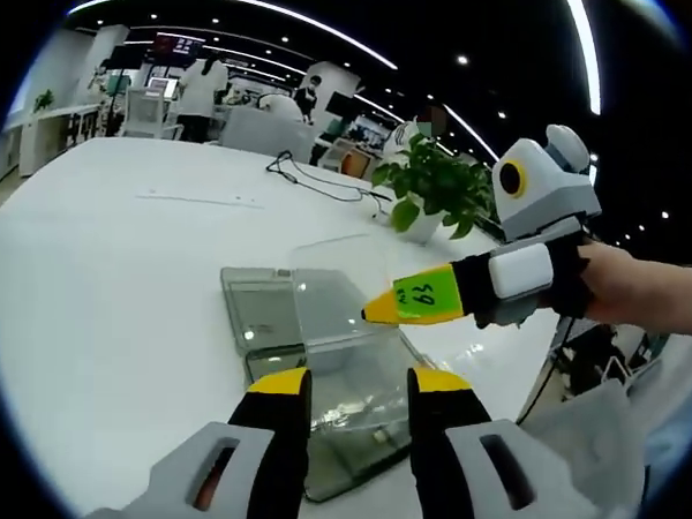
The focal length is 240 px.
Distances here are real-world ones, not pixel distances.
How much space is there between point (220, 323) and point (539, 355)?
2.035ft

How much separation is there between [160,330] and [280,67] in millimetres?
6353

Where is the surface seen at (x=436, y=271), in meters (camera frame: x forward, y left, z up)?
(0.106, -0.041, -0.005)

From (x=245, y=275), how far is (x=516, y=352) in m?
0.502

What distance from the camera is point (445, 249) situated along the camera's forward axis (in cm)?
77.4

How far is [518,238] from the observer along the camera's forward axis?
0.478 feet

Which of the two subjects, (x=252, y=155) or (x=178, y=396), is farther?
(x=252, y=155)

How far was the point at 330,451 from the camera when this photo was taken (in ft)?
0.487

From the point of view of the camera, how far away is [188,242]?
29.5 cm

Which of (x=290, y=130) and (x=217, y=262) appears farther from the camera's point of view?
(x=290, y=130)

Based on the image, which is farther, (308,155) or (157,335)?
(308,155)

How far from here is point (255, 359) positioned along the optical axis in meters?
0.160

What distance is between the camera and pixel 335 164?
2.863 metres

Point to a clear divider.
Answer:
(328, 292)

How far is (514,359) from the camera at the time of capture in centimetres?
35.6

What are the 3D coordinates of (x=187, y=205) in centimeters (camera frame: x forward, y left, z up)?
(37.3, 29.4, 9.9)

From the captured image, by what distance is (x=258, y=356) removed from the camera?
164 mm

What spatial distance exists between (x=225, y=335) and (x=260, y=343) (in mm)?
51
